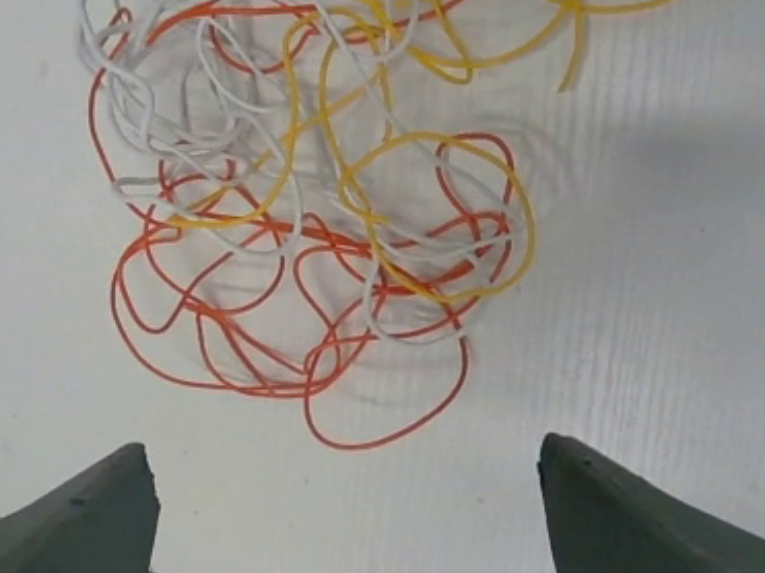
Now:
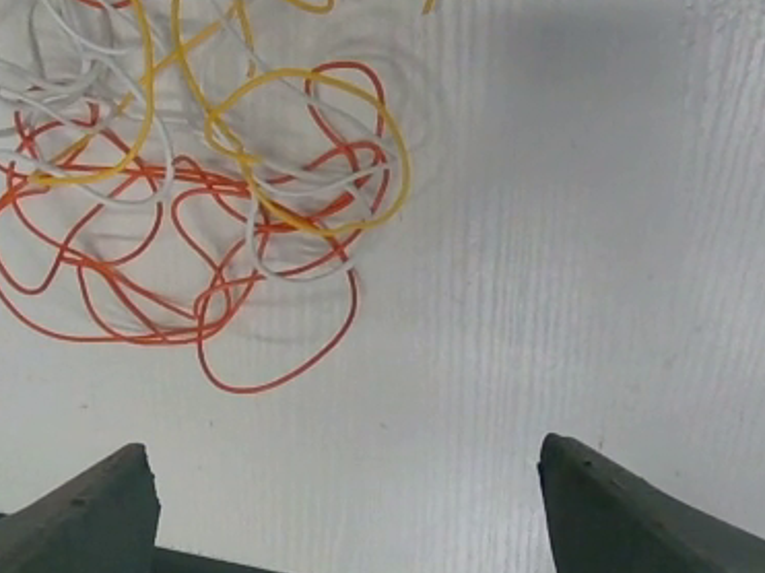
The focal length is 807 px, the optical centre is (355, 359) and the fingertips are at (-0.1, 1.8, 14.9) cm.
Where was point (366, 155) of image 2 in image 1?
[489, 226]
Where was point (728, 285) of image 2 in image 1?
out of view
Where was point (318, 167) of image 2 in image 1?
[441, 235]
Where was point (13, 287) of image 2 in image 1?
[136, 324]
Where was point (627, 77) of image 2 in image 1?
[764, 165]
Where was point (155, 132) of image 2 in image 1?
[288, 189]
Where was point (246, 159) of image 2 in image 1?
[372, 221]
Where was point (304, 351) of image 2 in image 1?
[408, 415]
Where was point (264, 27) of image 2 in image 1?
[404, 96]
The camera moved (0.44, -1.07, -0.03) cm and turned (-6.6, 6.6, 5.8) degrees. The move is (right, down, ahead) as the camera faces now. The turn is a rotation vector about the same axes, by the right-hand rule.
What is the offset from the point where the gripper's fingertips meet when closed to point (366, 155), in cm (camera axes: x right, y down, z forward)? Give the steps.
In image 1: (489, 226)
Lens distortion: small
With the camera's turn undone = (489, 226) rotated by (6.6, -6.6, -5.8) degrees = (378, 122)
Shift in y = 122 - 155 = -33 px
Pixels from centre = 122 - 359 = -237 px
Depth = (focal length · move down - pixels from centre · move ahead) / shift = (807 · (-1.07) - (-237) · (-0.03)) / (-33) = (-863.49 - 7.11) / (-33) = -870.6 / (-33) = 26.4 cm
Right of the camera = (x - centre x) · depth / focal length = (366 - 355) · 26.4 / 807 = 0.4 cm
Down from the camera = (y - centre y) · depth / focal length = (155 - 359) · 26.4 / 807 = -6.7 cm
From the fingertips = (right, down, depth) - fingertips = (0.4, -6.7, 26.4) - (-0.1, 1.8, 14.9) = (0.5, -8.5, 11.5) cm
Is that point where the fingertips would close? no
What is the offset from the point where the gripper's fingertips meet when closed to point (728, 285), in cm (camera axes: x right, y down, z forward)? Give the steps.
In image 1: out of view, so can't triangulate
Depth by eye ≈ 24.9 cm
Right of the camera = (x - centre x) · depth / focal length = (728 - 355) · 24.9 / 807 = 11.5 cm
Down from the camera = (y - centre y) · depth / focal length = (285 - 359) · 24.9 / 807 = -2.3 cm
From the fingertips = (right, down, depth) - fingertips = (11.5, -2.3, 24.9) - (-0.1, 1.8, 14.9) = (11.6, -4.1, 10.0) cm
Is that point where the fingertips would close? no
